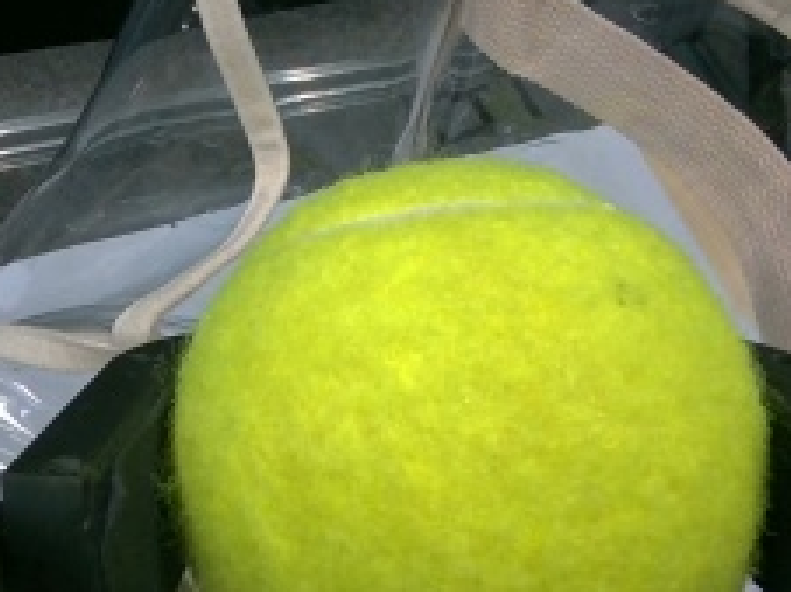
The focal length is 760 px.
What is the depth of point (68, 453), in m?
0.07
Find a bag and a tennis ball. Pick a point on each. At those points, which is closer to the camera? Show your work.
Bag: pixel (614, 50), depth ≈ 20.6 cm
Tennis ball: pixel (467, 425), depth ≈ 6.6 cm
Depths: 6.6 < 20.6
Answer: tennis ball
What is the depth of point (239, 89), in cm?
18.3
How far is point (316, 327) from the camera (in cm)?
7.1
